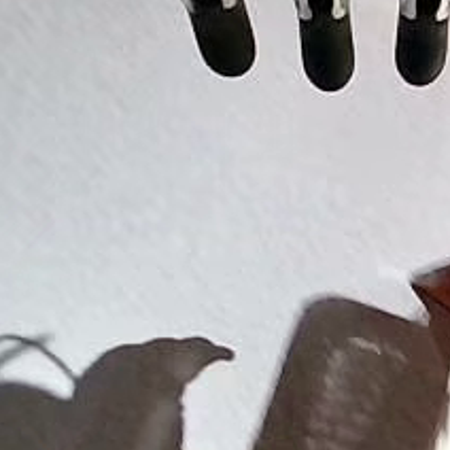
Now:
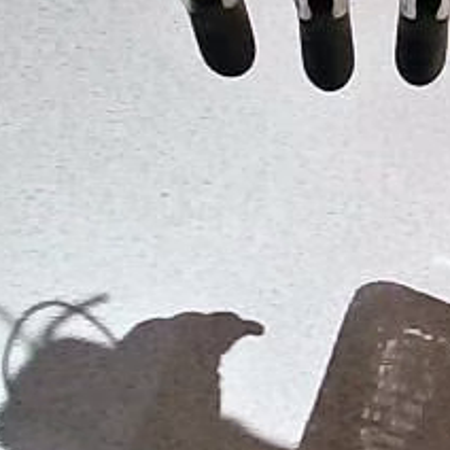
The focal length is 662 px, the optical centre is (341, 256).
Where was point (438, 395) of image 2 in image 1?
[386, 405]
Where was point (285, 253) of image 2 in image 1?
[229, 269]
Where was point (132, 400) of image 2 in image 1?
[73, 421]
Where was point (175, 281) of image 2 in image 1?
[118, 301]
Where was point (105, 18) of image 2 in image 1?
[42, 41]
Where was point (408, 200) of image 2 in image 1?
[352, 214]
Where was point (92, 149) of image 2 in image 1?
[30, 171]
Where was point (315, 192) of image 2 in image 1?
[258, 208]
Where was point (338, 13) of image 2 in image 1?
on the gripper
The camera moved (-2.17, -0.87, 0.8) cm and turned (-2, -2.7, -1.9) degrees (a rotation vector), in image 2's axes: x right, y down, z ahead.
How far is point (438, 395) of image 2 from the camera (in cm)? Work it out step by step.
In image 1: (386, 405)
Lens distortion: small
With the camera's turn undone = (386, 405) rotated by (2, 2.7, 1.9) degrees = (412, 383)
Shift in x = 412 - 438 = -26 px
Pixels from centre = 412 - 341 = 71 px
Depth = (focal length * move right - pixels from centre * move ahead) / shift = (662 * (-2.17) - 71 * 0.8) / (-26) = (-1436.54 - 56.8) / (-26) = -1493.34 / (-26) = 57.4 cm
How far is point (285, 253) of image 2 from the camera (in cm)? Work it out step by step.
In image 1: (229, 269)
Lens distortion: small
With the camera's turn undone = (229, 269) rotated by (2, 2.7, 1.9) degrees = (261, 243)
Shift in x = 261 - 285 = -24 px
Pixels from centre = 261 - 341 = -80 px
Depth = (focal length * move right - pixels from centre * move ahead) / shift = (662 * (-2.17) - (-80) * 0.8) / (-24) = (-1436.54 - (-64)) / (-24) = -1372.54 / (-24) = 57.2 cm
